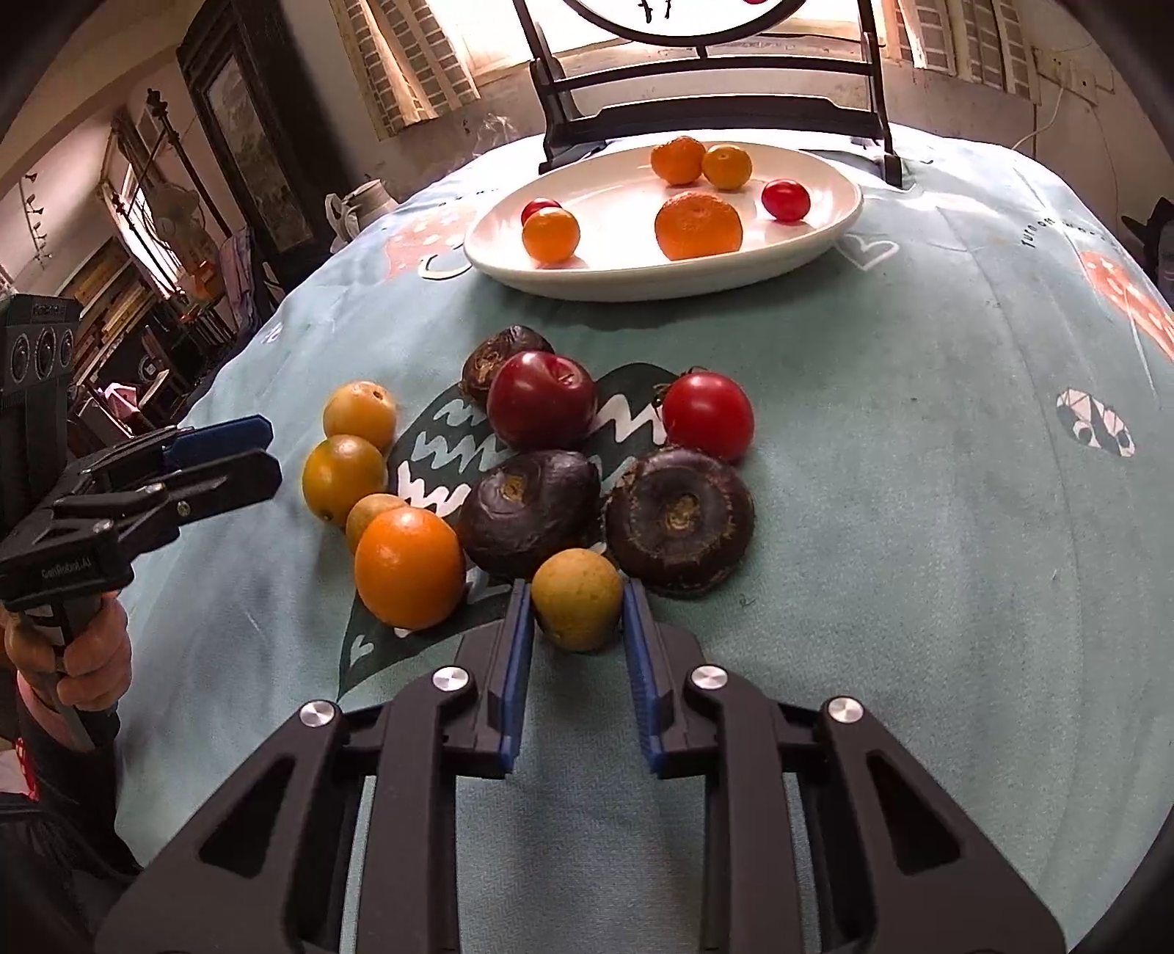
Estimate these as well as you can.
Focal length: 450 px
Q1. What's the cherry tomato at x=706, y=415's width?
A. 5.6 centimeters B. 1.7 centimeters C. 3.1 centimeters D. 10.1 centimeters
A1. C

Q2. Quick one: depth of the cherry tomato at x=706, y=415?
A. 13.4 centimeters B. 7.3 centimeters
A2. A

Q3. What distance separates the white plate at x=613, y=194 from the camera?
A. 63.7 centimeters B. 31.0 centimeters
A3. B

